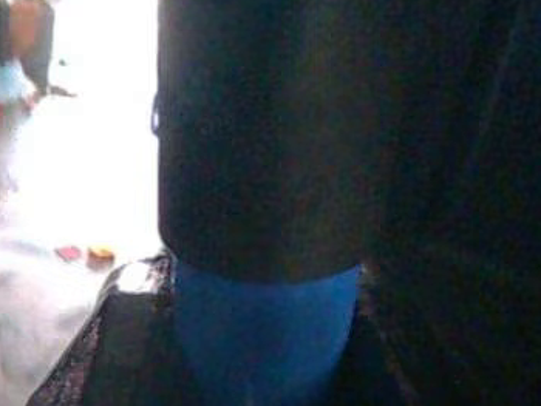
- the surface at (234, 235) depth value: 60 millimetres.
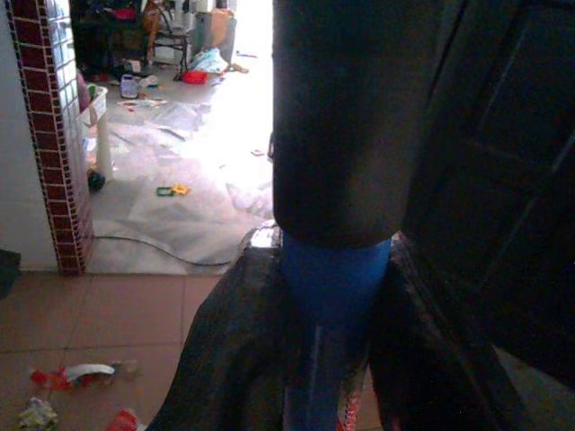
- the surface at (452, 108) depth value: 1001 millimetres.
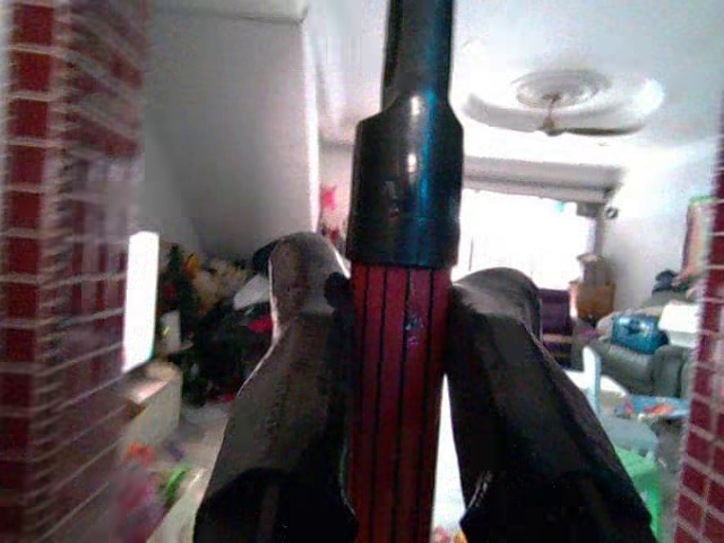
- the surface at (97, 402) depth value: 564 millimetres.
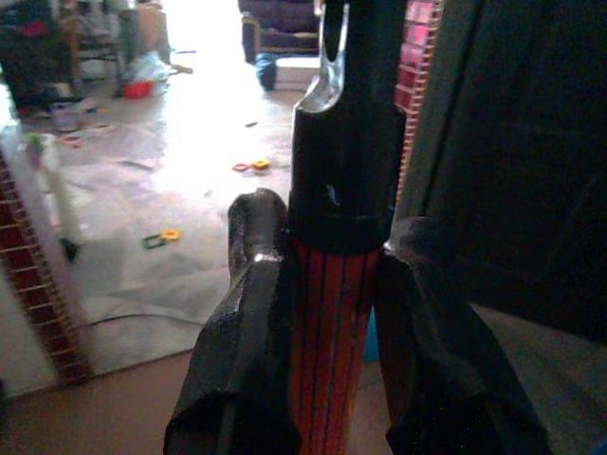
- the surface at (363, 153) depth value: 73 millimetres.
